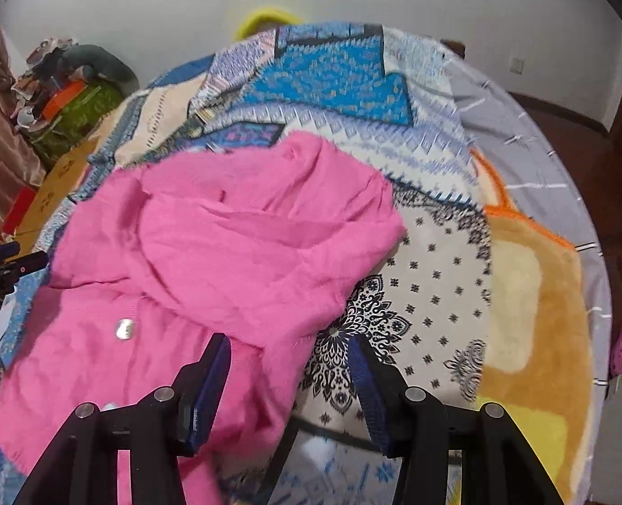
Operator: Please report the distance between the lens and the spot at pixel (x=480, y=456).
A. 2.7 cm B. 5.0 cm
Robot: B. 5.0 cm
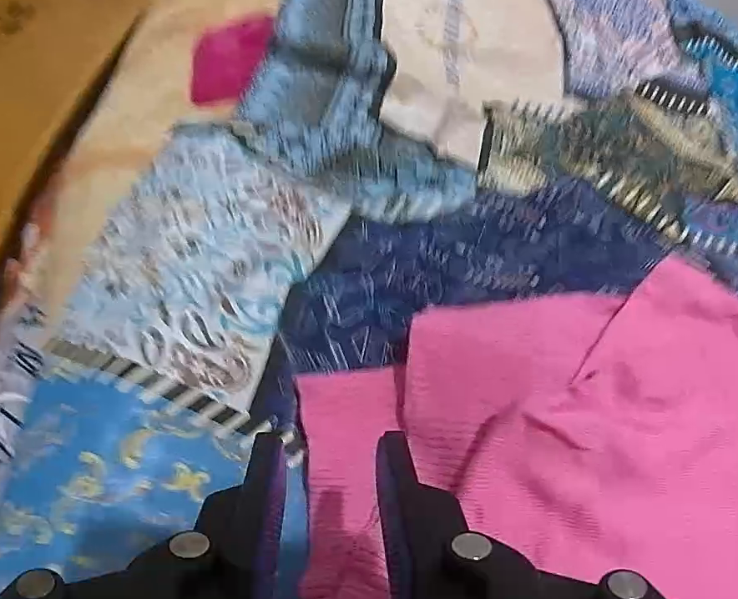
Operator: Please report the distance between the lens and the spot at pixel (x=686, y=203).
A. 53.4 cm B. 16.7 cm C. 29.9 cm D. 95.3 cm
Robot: C. 29.9 cm
